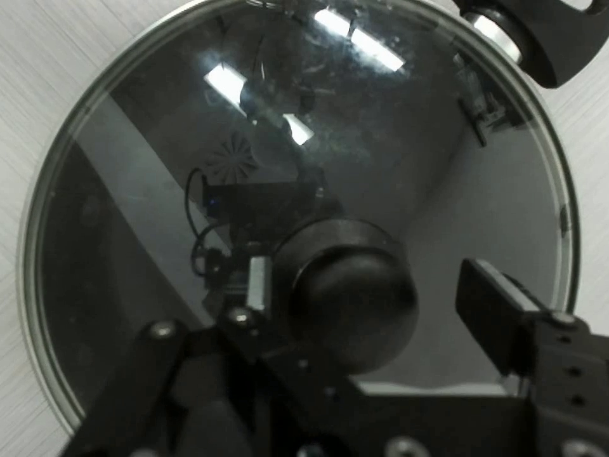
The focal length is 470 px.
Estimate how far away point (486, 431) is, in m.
0.087
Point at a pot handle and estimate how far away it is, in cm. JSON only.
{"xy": [558, 32], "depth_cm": 20.4}
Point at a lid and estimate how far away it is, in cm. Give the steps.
Pixel: (341, 112)
Edges: (26, 222), (568, 179)
Apparent size = sqrt((568 - 26)^2 + (222 - 179)^2) = 544 px
True size ≈ 22.9 cm
Distance from the camera = focal length * true size / apparent size = 470 * 22.9 / 544 = 19.8 cm
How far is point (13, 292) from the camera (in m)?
0.292
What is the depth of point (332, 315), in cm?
15.3
